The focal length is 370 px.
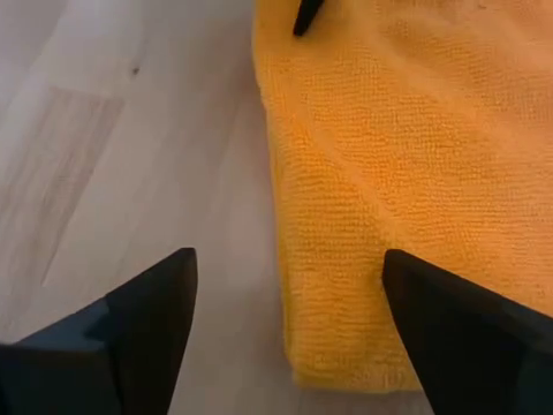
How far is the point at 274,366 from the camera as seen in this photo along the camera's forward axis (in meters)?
0.125

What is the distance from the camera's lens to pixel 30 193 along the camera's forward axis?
14.8 centimetres

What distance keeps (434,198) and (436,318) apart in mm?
62

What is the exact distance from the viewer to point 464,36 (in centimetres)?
15.7

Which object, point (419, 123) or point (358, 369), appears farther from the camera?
point (419, 123)

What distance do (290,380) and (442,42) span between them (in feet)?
0.476

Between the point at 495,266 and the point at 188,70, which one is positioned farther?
the point at 188,70

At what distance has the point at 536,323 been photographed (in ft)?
0.223

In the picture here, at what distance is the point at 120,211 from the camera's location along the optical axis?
14.4 centimetres

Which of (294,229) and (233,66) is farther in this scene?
(233,66)

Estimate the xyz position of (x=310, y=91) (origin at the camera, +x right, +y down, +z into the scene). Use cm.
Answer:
(1.3, -4.5, 14.6)

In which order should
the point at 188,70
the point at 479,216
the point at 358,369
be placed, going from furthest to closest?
the point at 188,70
the point at 479,216
the point at 358,369

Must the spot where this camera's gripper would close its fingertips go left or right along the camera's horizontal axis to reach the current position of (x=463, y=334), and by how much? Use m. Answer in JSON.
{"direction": "right", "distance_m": 0.030}

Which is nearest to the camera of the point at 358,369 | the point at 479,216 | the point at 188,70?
the point at 358,369

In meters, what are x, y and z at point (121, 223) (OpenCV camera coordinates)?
(-0.060, 0.006, 0.143)

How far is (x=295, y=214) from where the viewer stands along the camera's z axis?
0.125 m

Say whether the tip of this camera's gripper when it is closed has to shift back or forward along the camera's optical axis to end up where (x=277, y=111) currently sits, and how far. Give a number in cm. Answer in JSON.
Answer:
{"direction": "forward", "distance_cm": 3.0}

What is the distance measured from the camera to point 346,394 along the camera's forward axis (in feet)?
0.400

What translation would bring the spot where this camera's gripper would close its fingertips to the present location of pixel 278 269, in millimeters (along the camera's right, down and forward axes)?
(-6, 3, 26)

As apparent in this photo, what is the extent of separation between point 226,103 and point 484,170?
105 mm

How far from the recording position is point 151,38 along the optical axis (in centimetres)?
17.3

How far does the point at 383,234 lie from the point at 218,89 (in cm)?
9.4

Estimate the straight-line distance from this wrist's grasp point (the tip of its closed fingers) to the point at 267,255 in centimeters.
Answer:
3.0

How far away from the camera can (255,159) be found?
0.151 metres

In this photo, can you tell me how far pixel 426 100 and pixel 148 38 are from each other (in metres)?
0.128

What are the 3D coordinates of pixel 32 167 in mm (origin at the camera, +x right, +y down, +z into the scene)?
(-102, -17, 152)

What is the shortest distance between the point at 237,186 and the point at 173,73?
6.4cm
